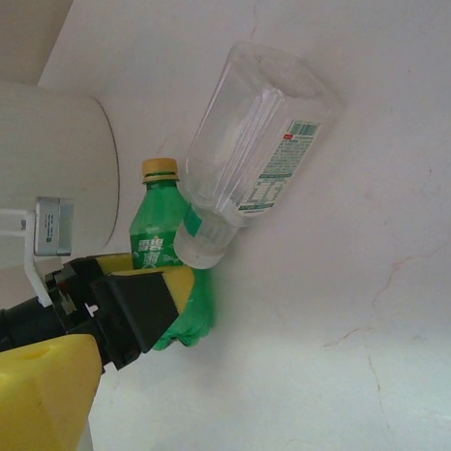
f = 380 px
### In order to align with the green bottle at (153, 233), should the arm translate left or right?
left

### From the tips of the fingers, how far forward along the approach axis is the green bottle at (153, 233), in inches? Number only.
7.8

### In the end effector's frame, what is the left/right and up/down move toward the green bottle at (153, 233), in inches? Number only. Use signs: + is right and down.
-4.0, 3.0

